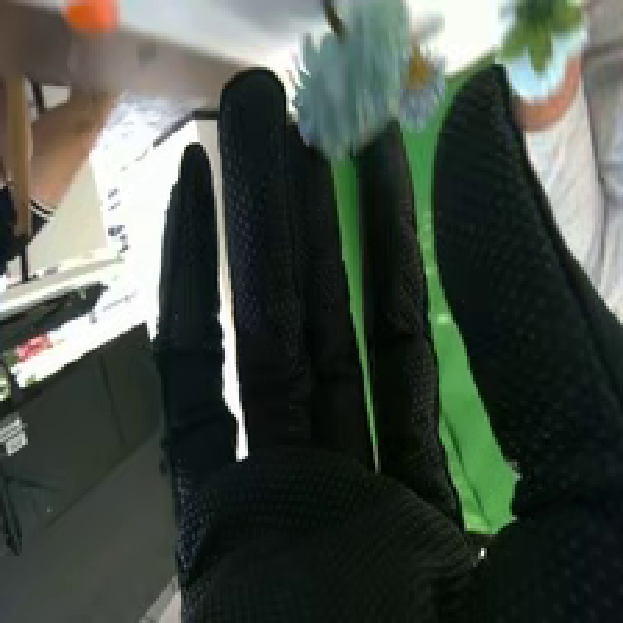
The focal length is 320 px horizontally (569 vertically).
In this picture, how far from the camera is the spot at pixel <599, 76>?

Approx. 52.9 centimetres

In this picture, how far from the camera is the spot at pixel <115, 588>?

Approx. 66.3 centimetres

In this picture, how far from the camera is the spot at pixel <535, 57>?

Approx. 19.5 centimetres

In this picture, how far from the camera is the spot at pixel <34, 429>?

Approx. 57.7 centimetres

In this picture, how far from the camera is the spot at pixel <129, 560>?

Approx. 69.0 centimetres

